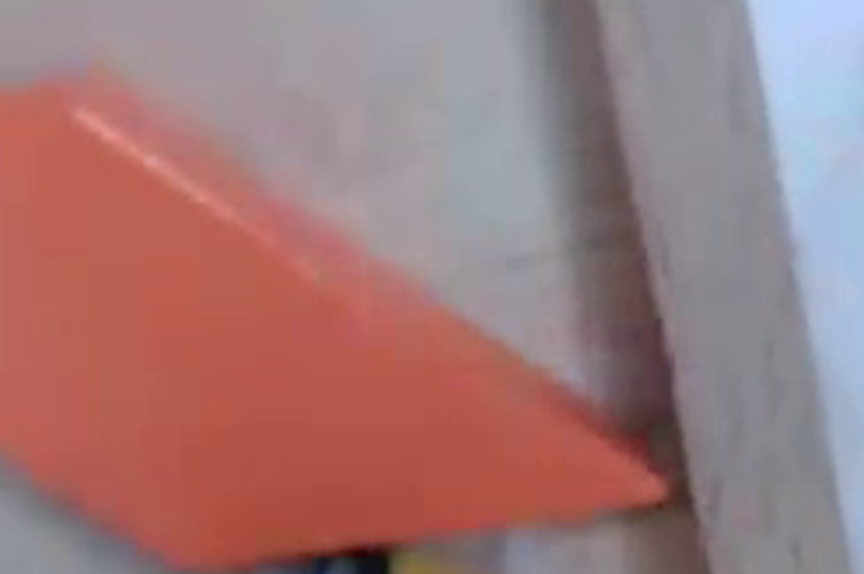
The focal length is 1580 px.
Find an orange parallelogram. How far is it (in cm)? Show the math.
Position in the image: (33, 260)
Edges: (33, 478), (227, 158)
Span in pixels = sqrt((227 - 33)^2 + (478 - 158)^2) = 374 px
Physical span ≈ 2.6 cm
Distance = focal length * physical span / span in pixels = 1580 * 2.6 / 374 = 11.0 cm
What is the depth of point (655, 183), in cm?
10.6
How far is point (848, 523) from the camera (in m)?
0.120
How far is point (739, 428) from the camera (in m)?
0.111
